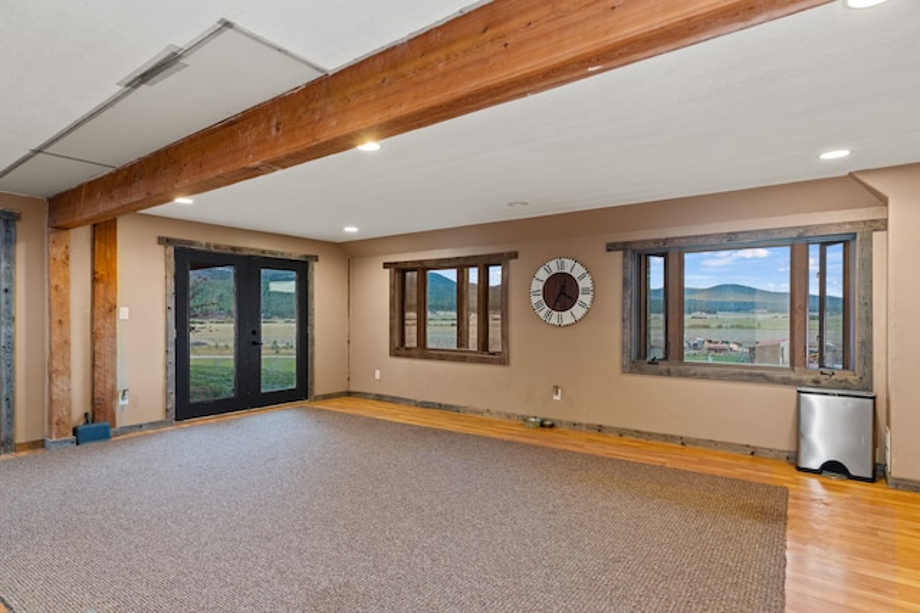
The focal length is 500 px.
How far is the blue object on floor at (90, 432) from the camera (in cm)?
490.2
